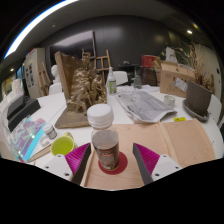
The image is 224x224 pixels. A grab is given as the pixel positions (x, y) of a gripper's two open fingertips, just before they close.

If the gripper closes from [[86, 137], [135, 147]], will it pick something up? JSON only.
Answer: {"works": false, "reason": "slips"}

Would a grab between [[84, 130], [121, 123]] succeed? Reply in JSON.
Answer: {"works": true}

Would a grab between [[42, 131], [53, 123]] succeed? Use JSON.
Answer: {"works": false, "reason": "slips"}

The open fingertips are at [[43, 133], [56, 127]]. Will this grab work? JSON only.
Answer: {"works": true}

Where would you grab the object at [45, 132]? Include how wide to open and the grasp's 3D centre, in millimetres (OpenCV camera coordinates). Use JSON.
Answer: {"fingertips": [[44, 135], [55, 127]], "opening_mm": 81, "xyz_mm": [-302, 97, 332]}

